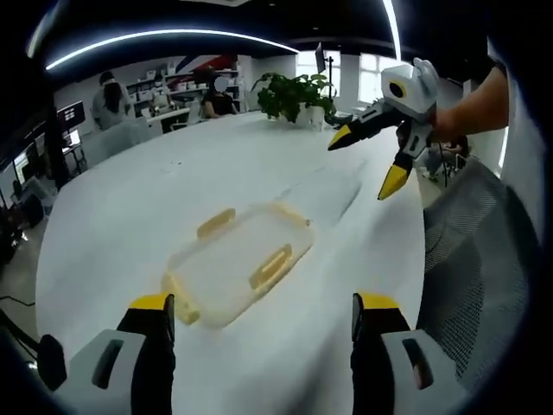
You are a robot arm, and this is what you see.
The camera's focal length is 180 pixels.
Comparing the spot at pixel (340, 97) with the spot at pixel (123, 270), the nearer to the camera is the spot at pixel (123, 270).
The range from the camera to the spot at pixel (385, 183) is 0.19 meters.
Relative to the camera, the spot at pixel (327, 133) is deeper than the spot at pixel (260, 161) by 0.28 meters.
Between the spot at pixel (147, 98) and the spot at pixel (298, 73), the one that lies farther from the camera is the spot at pixel (298, 73).
